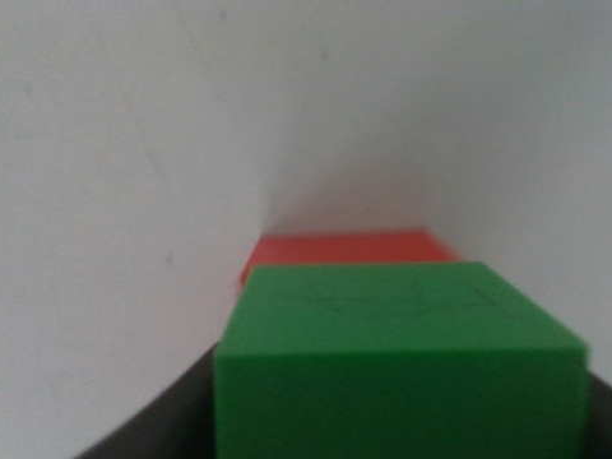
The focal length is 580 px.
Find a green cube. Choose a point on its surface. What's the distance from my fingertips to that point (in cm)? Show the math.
Where the fingertips would meet: pixel (378, 380), depth: about 11.9 cm
Green cube: pixel (397, 351), depth: about 8.5 cm
Ahead = object depth - fingertip depth = 8.5 - 11.9 = -3.4 cm
Right of the fingertips: about 0.2 cm
Down from the fingertips: about -1.3 cm
Distance = sqrt(ahead^2 + right^2 + down^2) = sqrt((-3.4)^2 + 0.2^2 + (-1.3)^2) = 3.6 cm
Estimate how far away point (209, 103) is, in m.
0.161
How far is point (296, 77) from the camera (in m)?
0.162
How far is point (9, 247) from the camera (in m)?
0.163
